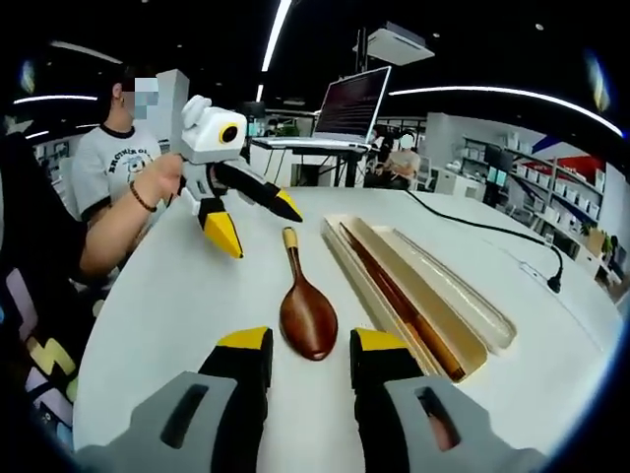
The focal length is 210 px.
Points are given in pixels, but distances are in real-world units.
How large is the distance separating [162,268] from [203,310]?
0.273 feet

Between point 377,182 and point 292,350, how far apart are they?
2401 mm

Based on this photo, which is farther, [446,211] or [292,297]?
[446,211]

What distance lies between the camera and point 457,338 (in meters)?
0.111

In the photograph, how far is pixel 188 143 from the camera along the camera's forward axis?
0.637ft

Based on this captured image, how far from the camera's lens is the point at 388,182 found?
2.257 metres

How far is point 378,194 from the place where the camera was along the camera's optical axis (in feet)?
1.738

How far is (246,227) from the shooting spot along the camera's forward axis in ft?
0.918

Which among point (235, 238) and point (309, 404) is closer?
point (309, 404)

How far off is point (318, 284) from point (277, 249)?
0.237 ft

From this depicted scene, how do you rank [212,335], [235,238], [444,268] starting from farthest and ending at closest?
[444,268] → [235,238] → [212,335]

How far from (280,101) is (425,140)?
4194 mm

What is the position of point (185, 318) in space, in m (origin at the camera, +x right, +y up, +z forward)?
(-0.096, -0.063, 0.127)

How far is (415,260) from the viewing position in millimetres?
233

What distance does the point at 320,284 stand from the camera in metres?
0.185

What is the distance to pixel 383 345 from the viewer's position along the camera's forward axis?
3.29 inches

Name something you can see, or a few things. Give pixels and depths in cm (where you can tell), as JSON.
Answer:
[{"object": "spoon", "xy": [305, 312], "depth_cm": 13.4}, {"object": "case", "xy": [418, 340]}, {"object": "laptop", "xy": [349, 103], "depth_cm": 53.5}, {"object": "chopsticks", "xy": [394, 295], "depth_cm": 16.3}]

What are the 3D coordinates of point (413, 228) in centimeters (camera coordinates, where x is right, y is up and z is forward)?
(17.8, 1.4, 33.4)
